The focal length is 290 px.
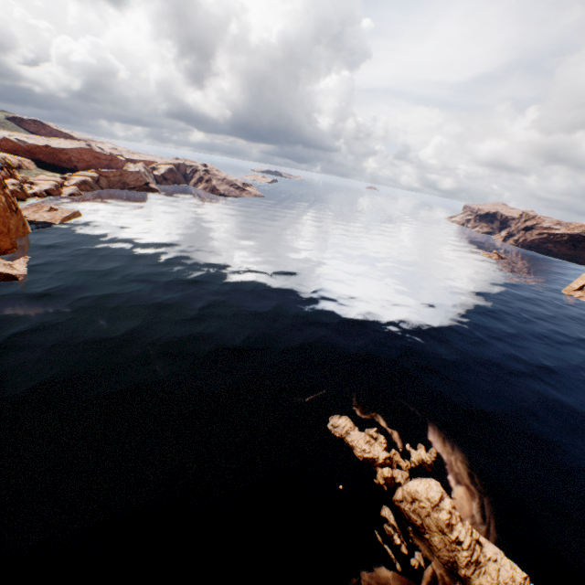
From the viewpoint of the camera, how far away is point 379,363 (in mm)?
37188

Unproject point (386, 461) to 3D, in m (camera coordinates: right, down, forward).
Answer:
(7.74, 13.94, 24.17)

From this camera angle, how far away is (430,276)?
7375 cm

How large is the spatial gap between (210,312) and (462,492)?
3391 cm

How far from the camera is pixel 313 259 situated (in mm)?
71062

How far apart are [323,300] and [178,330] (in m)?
24.7

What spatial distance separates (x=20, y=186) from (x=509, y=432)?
11000cm

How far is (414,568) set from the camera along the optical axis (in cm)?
1836

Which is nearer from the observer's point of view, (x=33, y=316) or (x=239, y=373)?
(x=239, y=373)

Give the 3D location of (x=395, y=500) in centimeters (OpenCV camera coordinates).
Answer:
(754, 1525, 2145)

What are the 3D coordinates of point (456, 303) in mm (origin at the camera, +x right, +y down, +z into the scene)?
(33534, 2335, 59781)

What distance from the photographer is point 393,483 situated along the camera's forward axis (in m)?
22.4

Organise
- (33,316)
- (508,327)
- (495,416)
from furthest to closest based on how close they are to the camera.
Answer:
(508,327)
(33,316)
(495,416)

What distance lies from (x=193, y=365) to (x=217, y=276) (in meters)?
24.2

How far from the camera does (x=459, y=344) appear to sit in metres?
45.0

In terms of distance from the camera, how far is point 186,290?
1828 inches

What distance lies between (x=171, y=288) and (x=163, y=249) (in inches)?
716

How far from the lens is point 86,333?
33.3 m

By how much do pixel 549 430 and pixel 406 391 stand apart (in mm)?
15098

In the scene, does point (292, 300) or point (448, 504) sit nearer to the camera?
point (448, 504)

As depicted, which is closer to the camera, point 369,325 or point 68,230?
point 369,325

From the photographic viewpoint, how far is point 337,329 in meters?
43.1

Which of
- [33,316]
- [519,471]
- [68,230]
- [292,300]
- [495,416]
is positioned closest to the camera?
[519,471]
